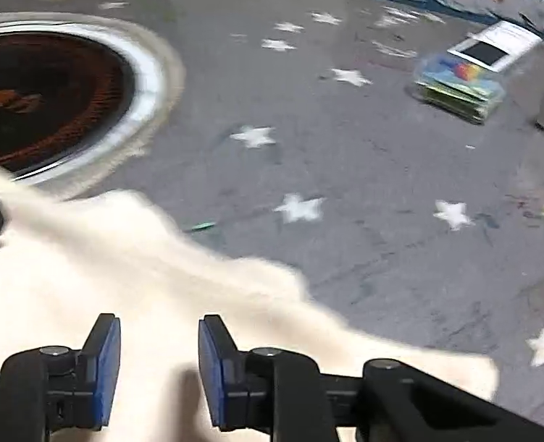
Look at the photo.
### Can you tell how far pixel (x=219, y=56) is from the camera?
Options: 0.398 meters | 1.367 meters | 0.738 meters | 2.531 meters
0.398 meters

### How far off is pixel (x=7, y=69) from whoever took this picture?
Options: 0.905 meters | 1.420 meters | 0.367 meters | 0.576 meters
0.367 meters

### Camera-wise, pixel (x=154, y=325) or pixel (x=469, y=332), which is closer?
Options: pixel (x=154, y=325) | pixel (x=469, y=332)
pixel (x=154, y=325)

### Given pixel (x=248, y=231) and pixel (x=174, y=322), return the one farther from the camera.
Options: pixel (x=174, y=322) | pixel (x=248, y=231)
pixel (x=248, y=231)

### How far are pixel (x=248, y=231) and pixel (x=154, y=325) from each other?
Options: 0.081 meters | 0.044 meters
0.081 meters

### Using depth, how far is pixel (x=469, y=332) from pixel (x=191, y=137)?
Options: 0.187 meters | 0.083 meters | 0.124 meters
0.187 meters

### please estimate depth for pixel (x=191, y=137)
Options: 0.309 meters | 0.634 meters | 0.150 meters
0.309 meters

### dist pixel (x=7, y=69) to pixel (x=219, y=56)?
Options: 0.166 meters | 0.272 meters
0.166 meters

